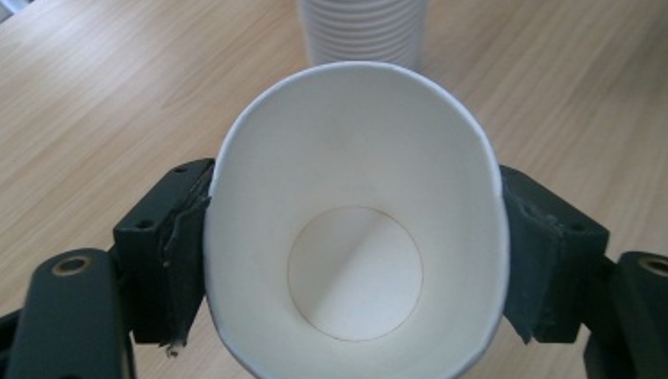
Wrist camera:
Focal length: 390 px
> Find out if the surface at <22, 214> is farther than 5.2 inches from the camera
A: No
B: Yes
B
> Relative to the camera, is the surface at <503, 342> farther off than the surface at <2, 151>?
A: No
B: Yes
A
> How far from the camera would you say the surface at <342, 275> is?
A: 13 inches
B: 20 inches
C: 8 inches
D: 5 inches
D
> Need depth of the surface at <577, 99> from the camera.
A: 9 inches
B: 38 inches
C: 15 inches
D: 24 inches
A
